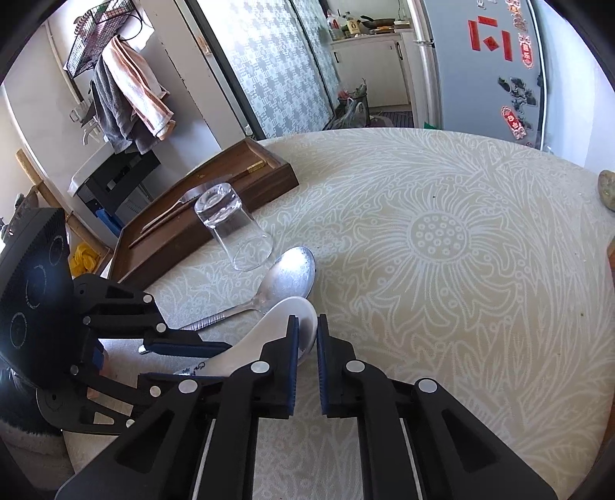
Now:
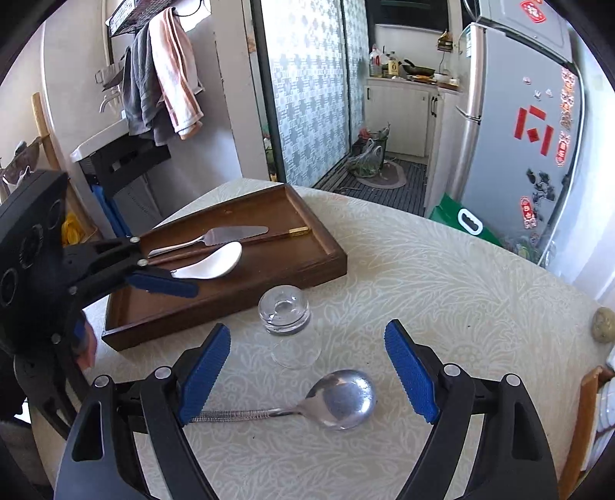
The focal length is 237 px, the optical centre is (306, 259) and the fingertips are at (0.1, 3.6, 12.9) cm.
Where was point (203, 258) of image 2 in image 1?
[181, 214]
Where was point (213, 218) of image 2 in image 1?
[189, 184]
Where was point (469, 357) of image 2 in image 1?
[439, 225]
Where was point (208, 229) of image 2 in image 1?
[184, 193]
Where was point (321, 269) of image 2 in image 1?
[269, 183]
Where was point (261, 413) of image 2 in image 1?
[218, 316]
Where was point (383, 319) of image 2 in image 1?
[333, 208]
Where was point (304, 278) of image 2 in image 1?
[256, 195]
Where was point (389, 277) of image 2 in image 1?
[340, 175]
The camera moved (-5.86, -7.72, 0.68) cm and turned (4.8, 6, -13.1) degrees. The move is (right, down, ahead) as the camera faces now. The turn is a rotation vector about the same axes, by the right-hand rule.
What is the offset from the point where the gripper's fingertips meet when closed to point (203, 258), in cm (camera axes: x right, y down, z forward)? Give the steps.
In image 1: (181, 214)
Lens distortion: too large to triangulate
Depth by eye: about 26.5 cm
Right of the camera: about -12.5 cm
Down from the camera: about -0.1 cm
From the fingertips = (right, down, depth) - fingertips = (-12.5, -0.1, 26.5) - (0.1, 3.6, 12.9) = (-12.6, -3.7, 13.6) cm
Between the fingers? no
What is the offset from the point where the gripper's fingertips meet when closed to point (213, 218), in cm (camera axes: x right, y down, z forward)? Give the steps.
In image 1: (189, 184)
Lens distortion: too large to triangulate
Depth by eye: about 31.6 cm
Right of the camera: about -13.4 cm
Down from the camera: about -5.9 cm
From the fingertips = (right, down, depth) - fingertips = (-13.4, -5.9, 31.6) - (0.1, 3.6, 12.9) = (-13.5, -9.5, 18.7) cm
Between the fingers? no
